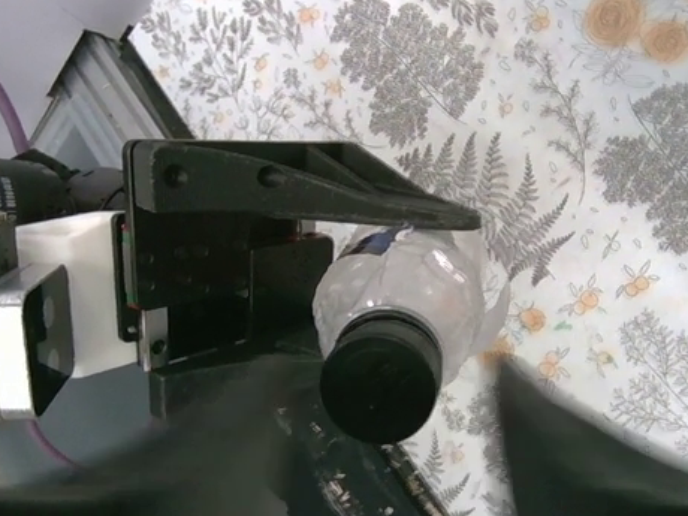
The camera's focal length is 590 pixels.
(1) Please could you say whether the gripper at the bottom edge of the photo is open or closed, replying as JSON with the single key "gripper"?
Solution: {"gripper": "open"}
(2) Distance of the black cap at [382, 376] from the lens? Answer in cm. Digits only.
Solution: 14.0
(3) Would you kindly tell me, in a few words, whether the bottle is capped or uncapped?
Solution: Capped
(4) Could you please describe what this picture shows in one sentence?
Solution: A clear plastic bottle with a black cap is beside black robotic gripper parts, above a white surface patterned with grey plants and orange flowers.
